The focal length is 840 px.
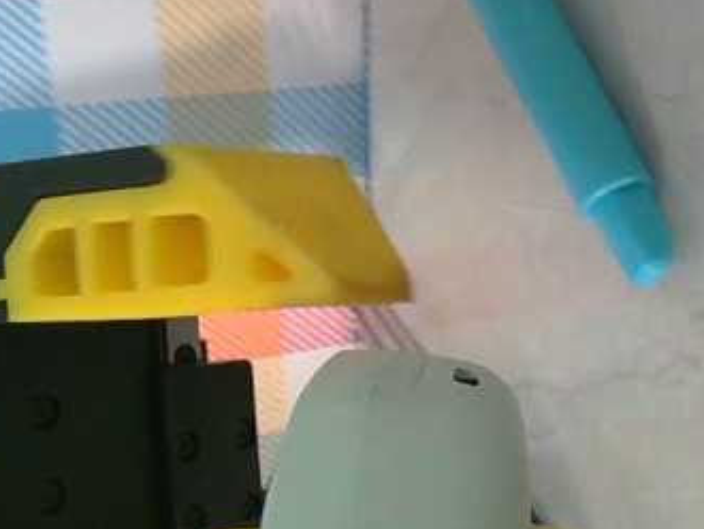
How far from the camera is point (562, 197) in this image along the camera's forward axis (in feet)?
1.340

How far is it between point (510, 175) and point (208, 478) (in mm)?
321

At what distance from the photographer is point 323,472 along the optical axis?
0.077 m

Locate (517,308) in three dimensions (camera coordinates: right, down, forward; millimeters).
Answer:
(94, 25, 474)

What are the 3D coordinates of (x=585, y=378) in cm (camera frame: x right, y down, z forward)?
(11.5, 5.6, 41.1)

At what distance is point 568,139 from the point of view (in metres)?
0.341

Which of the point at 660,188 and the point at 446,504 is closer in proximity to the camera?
the point at 446,504

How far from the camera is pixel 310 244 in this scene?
115 millimetres

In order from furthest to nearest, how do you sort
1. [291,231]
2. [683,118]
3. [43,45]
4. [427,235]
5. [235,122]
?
[235,122]
[43,45]
[427,235]
[683,118]
[291,231]

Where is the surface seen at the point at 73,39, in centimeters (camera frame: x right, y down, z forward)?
(-21.9, -17.7, 66.5)

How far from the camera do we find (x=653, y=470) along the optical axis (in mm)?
362

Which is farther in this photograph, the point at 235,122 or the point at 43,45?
the point at 235,122

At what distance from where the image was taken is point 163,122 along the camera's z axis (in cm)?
70.8

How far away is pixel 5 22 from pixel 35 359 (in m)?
0.567

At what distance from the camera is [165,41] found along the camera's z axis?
68.5 centimetres

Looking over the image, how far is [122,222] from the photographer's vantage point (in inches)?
4.96

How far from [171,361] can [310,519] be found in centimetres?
10.8

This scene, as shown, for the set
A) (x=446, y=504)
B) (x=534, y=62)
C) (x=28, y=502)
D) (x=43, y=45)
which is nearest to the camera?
(x=446, y=504)

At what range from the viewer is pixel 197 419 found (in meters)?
0.179

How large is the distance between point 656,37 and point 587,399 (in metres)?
0.179

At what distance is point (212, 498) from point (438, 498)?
113 mm

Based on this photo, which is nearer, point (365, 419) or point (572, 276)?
point (365, 419)

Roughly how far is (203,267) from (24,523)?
7.0 cm
